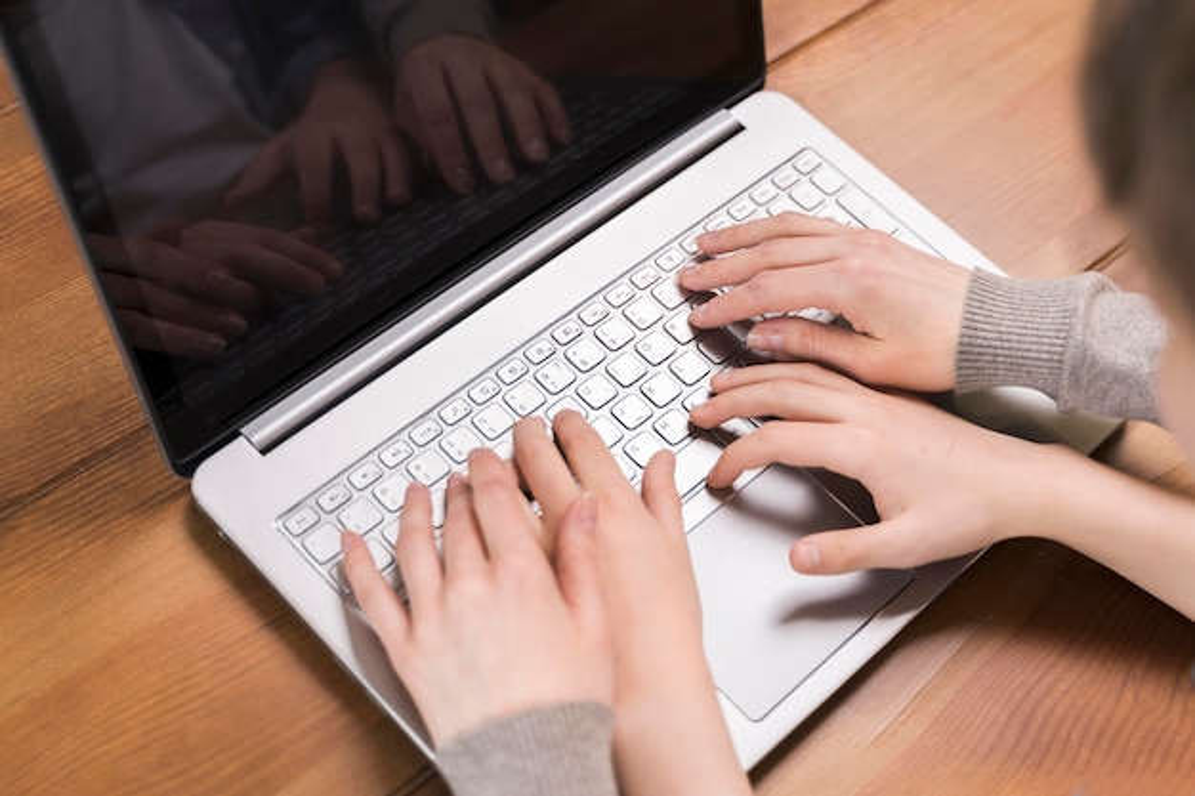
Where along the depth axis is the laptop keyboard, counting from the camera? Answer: Around 0.850 metres.
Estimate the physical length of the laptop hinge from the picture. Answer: Around 0.249 metres.
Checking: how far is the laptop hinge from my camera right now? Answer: Around 0.866 metres.
